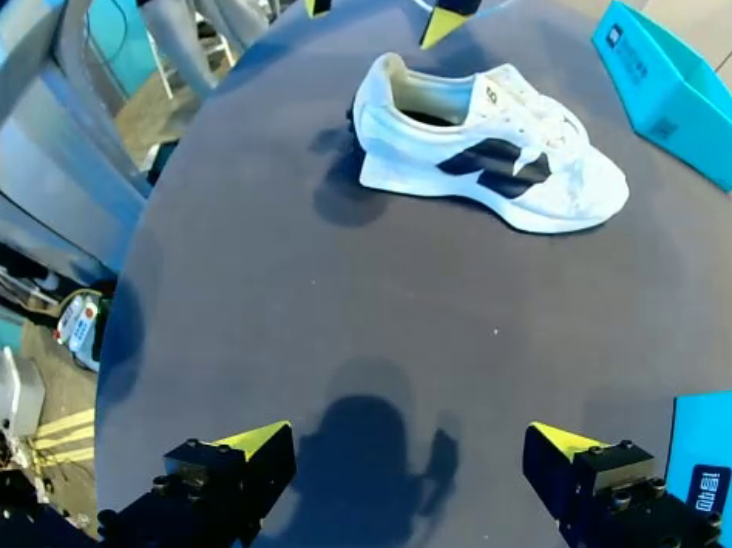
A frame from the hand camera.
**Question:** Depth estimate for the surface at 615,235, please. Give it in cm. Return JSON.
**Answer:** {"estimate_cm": 28.9}

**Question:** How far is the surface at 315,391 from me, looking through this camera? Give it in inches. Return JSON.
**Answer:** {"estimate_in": 9.8}

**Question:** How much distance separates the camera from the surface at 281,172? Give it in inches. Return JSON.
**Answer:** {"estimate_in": 12.7}

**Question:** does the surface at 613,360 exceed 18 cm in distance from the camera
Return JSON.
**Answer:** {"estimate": true}

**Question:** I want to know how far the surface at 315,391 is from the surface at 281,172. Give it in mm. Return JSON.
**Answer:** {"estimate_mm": 220}

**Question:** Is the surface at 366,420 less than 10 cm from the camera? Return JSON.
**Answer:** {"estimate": false}

